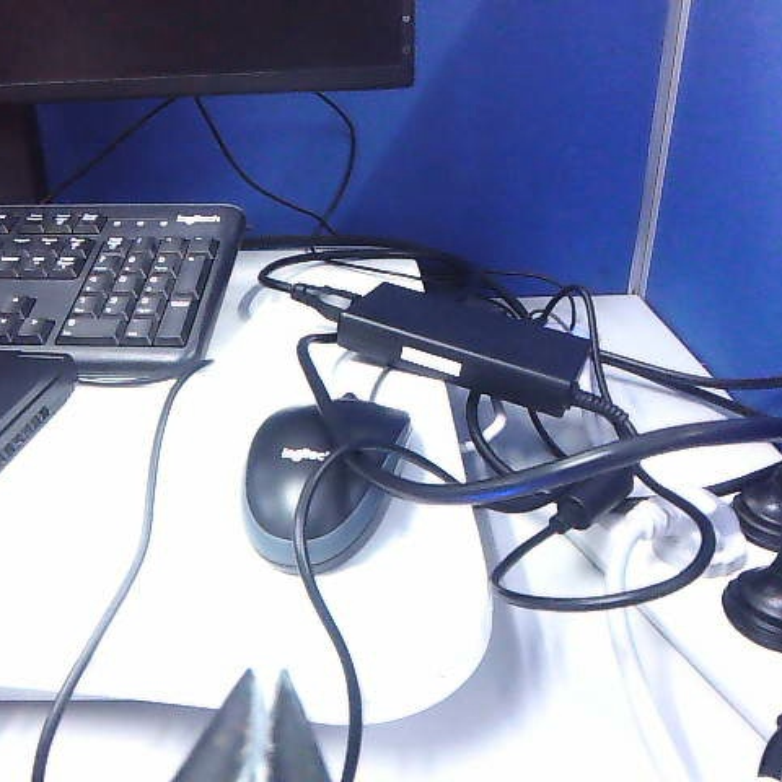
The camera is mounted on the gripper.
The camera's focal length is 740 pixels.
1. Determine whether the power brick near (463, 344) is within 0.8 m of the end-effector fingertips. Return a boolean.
true
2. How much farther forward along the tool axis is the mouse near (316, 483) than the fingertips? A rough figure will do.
Roughly 0.14 m ahead of the tips.
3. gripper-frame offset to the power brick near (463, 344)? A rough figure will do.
It's 0.07 m to the right, 0.10 m down and 0.28 m forward.
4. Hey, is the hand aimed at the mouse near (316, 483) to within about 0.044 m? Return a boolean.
false
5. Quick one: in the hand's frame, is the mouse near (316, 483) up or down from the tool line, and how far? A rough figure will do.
The TCP, moving up or down in the end effector's frame to center on the mouse near (316, 483), needs to go 0.08 m down.
